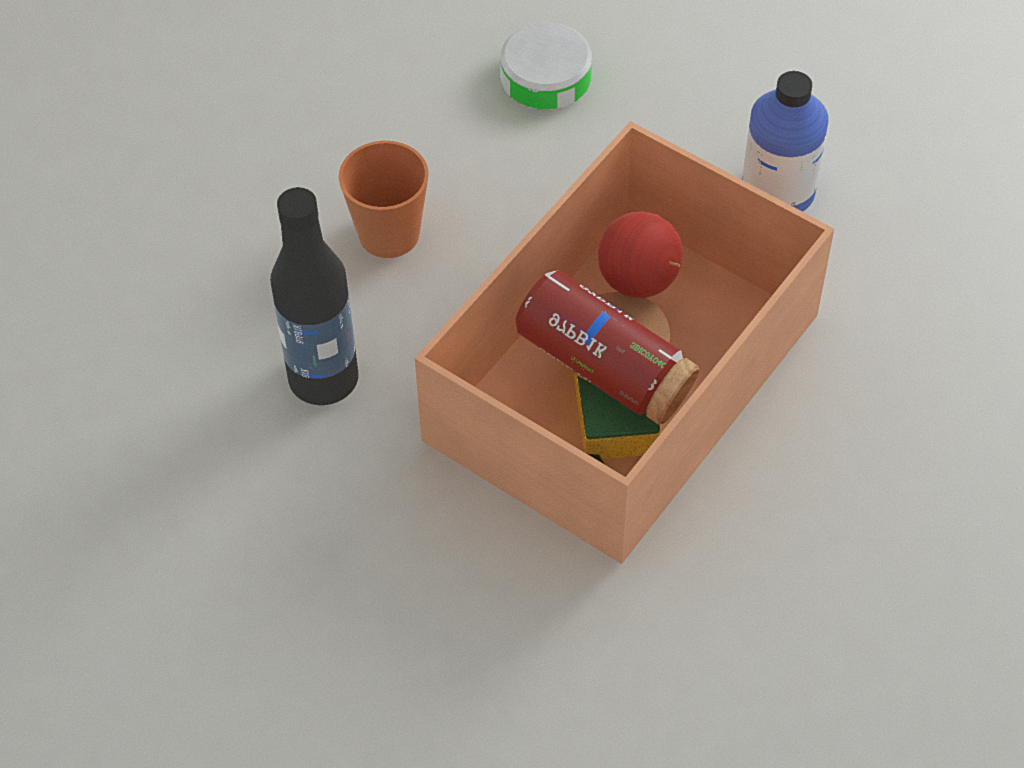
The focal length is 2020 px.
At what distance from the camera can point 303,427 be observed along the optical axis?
1683 millimetres

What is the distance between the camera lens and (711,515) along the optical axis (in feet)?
5.354

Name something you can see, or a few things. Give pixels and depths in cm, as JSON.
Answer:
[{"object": "can", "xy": [546, 66], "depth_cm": 186.0}]

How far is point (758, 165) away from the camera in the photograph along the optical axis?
69.33 inches

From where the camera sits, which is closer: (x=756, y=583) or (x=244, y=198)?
(x=756, y=583)

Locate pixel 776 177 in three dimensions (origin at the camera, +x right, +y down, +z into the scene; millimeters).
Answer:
(230, -180, 1759)

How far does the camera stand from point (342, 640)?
157.2 cm

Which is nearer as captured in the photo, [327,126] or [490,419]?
[490,419]

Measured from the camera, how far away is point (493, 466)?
162.5 centimetres

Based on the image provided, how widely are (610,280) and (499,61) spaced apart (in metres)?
0.343

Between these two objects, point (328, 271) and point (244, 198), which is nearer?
point (328, 271)

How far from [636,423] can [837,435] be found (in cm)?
17.4

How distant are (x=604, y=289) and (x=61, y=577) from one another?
0.520m

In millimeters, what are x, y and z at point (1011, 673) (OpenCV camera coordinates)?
(383, 222, 1551)

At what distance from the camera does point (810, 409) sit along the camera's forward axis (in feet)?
5.539

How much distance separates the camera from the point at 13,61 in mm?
1917

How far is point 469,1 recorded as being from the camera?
6.418 feet

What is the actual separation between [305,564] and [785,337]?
439mm
